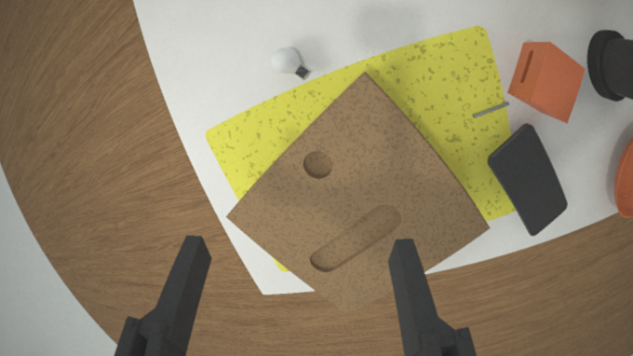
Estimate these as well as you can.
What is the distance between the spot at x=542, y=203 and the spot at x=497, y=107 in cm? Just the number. 15
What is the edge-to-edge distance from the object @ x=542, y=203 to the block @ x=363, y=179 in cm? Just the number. 4
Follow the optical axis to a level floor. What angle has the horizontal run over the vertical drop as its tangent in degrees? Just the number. 26
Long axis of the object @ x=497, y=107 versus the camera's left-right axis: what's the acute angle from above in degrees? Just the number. 26
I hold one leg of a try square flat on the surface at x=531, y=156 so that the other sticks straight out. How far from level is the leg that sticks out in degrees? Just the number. 90
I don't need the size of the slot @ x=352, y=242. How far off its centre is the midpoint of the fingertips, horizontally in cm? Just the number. 7
